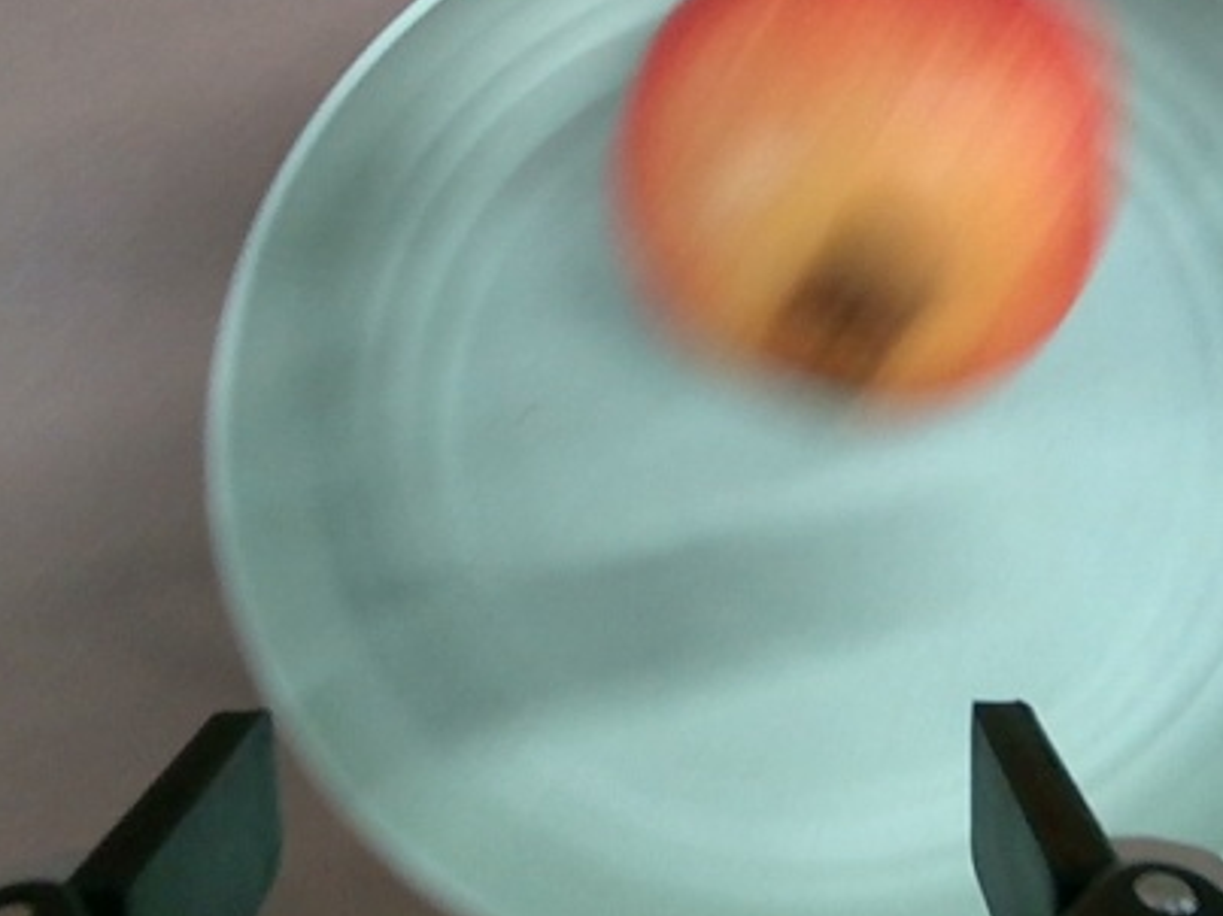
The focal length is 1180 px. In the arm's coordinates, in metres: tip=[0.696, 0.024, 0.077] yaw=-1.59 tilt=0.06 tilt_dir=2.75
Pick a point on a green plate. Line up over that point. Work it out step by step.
Green plate: at (623, 629)
Going straight down, the gripper lands at: (653, 525)
Error right in the picture ~ -0.007 m
Error up in the picture ~ -0.023 m
Picture right, in the arm's axes = (cos(yaw), sin(yaw)) = (cos(-1.59), sin(-1.59)) = (-0.019, -1.000)
Picture up, in the arm's axes = (-sin(yaw), cos(yaw)) = (1.000, -0.019)
Move = error right * picture right + error up * picture up = -0.007 * (-0.019, -1.000) + (-0.023) * (1.000, -0.019) = (-0.023, 0.007) m
Target = tip + move = (0.696, 0.024) + (-0.023, 0.007) = (0.673, 0.031) m
Length of the move = sqrt((-0.023)**2 + 0.007**2) = 0.024 m
Lined up before moving (within 0.02 m)? 0.024 >= 0.02, so no
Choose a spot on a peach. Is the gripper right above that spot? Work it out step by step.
Peach: at (866, 134)
Going straight down, the gripper lands at: (653, 525)
Error right in the picture ~ 0.034 m
Error up in the picture ~ 0.081 m
Picture right, in the arm's axes = (cos(yaw), sin(yaw)) = (cos(-1.59), sin(-1.59)) = (-0.019, -1.000)
Picture up, in the arm's axes = (-sin(yaw), cos(yaw)) = (1.000, -0.019)
Move = error right * picture right + error up * picture up = 0.034 * (-0.019, -1.000) + 0.081 * (1.000, -0.019) = (0.080, -0.036) m
Target = tip + move = (0.696, 0.024) + (0.080, -0.036) = (0.776, -0.012) m
Length of the move = sqrt(0.080**2 + (-0.036)**2) = 0.088 m
Lined up (within 0.02 m)? 0.088 >= 0.02, so no
